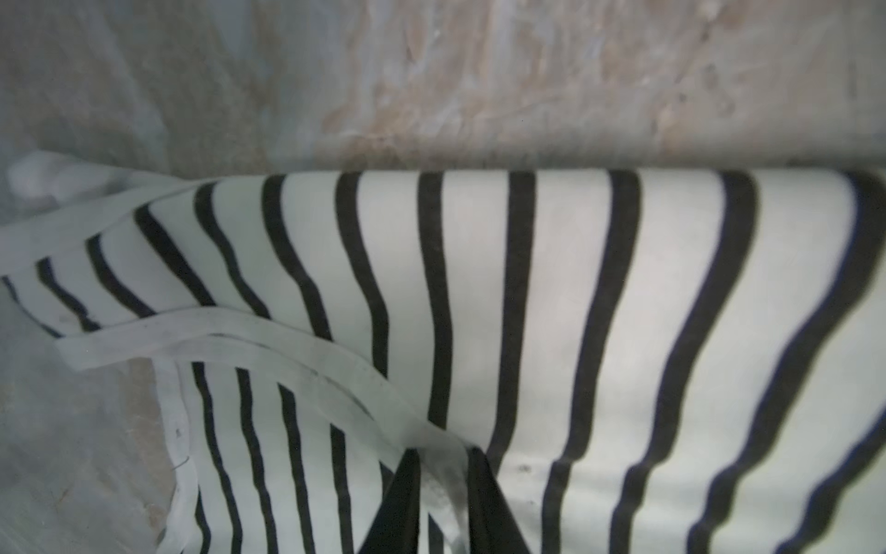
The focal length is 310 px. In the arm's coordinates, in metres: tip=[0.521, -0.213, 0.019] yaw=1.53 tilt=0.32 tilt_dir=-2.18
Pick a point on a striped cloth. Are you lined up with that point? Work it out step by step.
Striped cloth: at (632, 329)
Spot straight below the gripper: (434, 464)
Offset right in the image ≈ 0.047 m
Offset up in the image ≈ 0.045 m
Image right, in the arm's axes = (cos(yaw), sin(yaw)) = (cos(1.53), sin(1.53)) = (0.041, 0.999)
Image up, in the arm's axes = (-sin(yaw), cos(yaw)) = (-0.999, 0.041)
Move = offset right * image right + offset up * image up = 0.047 * (0.041, 0.999) + 0.045 * (-0.999, 0.041) = (-0.043, 0.049) m
Target = tip + move = (0.521, -0.213) + (-0.043, 0.049) = (0.478, -0.164) m
Length of the move = sqrt((-0.043)^2 + 0.049^2) = 0.065 m
Lined up (within 0.02 m)? 0.065 >= 0.02, so no
